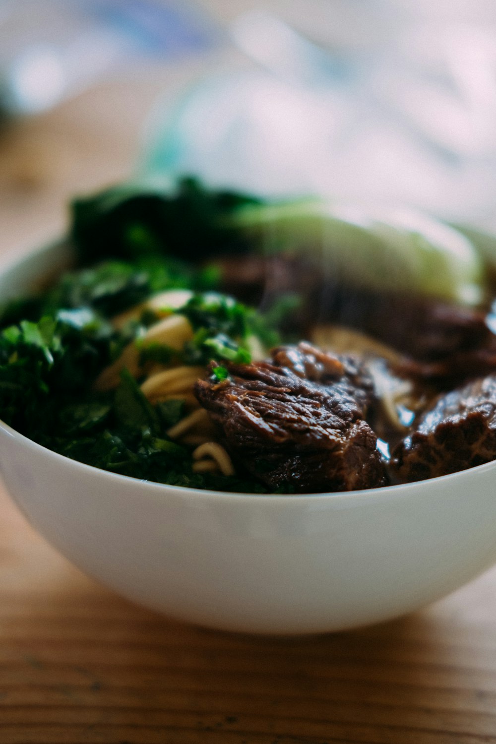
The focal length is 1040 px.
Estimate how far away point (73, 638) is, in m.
0.27
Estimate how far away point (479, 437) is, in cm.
25.5
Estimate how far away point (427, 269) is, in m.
0.34
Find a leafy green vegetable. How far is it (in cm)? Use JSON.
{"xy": [369, 246], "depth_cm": 35.1}
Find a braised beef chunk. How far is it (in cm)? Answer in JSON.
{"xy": [298, 419], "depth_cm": 24.6}
